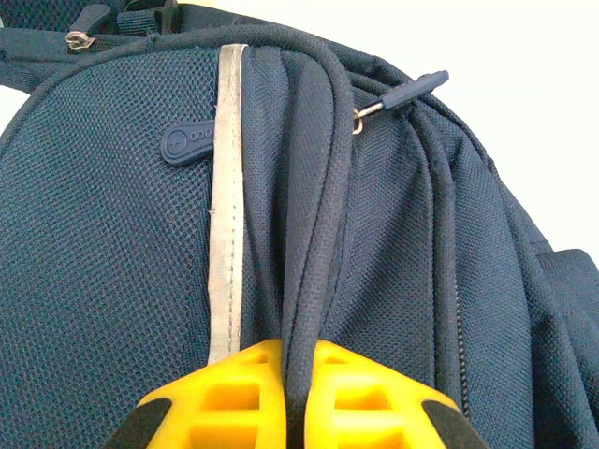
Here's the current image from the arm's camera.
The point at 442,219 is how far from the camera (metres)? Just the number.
0.109
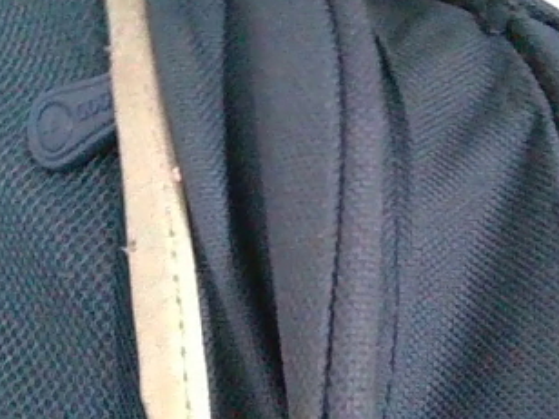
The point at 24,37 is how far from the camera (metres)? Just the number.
0.132
